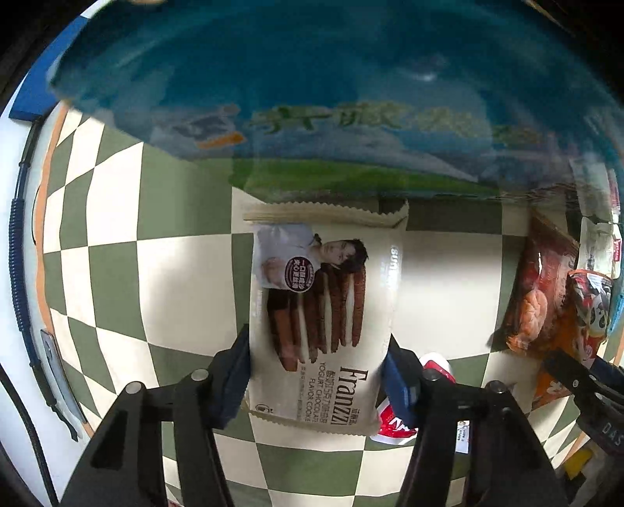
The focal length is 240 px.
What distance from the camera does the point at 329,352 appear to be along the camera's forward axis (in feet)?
0.304

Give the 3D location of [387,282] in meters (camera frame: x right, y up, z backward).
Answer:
(0.029, -0.007, -0.092)

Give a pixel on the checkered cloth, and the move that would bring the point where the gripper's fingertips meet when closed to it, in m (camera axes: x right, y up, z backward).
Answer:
[117,273], offset (-0.145, 0.028, -0.004)

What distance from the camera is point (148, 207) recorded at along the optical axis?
12.8cm

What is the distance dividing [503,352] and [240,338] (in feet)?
0.509

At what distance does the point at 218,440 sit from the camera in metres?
0.136

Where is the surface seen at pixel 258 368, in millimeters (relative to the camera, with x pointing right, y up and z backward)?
(-24, -45, -95)

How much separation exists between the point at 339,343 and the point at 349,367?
0.012 m

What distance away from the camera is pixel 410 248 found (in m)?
0.112

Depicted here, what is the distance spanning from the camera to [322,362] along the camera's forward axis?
3.65 inches

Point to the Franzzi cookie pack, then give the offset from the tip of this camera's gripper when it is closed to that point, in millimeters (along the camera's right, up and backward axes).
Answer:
[319,312], offset (3, 16, 36)

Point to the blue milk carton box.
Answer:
[312, 98]

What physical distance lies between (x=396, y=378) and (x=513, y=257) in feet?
0.333

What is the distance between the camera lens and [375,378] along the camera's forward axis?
9.0 cm

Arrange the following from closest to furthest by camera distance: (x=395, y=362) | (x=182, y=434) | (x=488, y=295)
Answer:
(x=182, y=434), (x=395, y=362), (x=488, y=295)

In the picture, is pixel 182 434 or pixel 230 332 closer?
pixel 182 434

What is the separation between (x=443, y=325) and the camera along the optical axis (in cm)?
11.2

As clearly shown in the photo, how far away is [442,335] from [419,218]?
0.063 metres

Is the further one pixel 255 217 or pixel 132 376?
pixel 132 376

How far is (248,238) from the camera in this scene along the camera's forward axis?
0.396 feet
